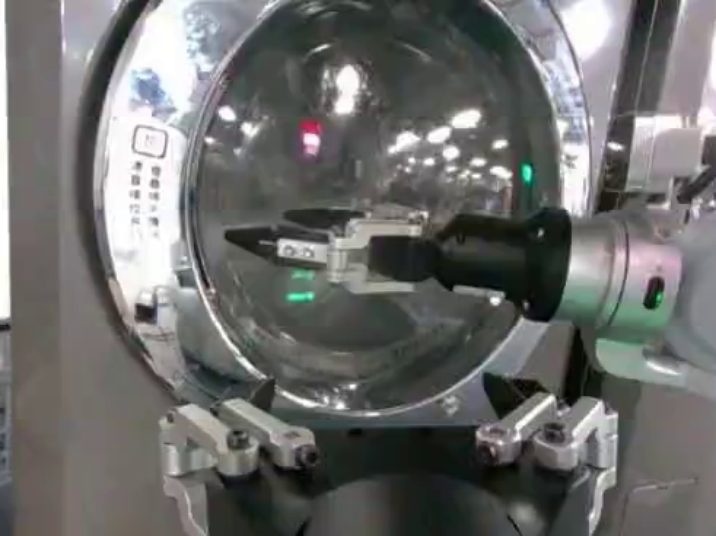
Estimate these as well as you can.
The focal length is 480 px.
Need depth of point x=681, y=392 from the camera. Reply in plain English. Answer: Depth: 75.2 cm.
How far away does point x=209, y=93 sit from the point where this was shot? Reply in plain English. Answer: Close to 40.2 cm.
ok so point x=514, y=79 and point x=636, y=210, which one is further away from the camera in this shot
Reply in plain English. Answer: point x=514, y=79
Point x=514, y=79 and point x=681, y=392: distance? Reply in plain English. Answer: Looks like 58.4 cm.
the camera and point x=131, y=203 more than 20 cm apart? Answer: Yes.
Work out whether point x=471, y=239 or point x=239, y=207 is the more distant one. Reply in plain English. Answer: Point x=239, y=207 sits farther back.
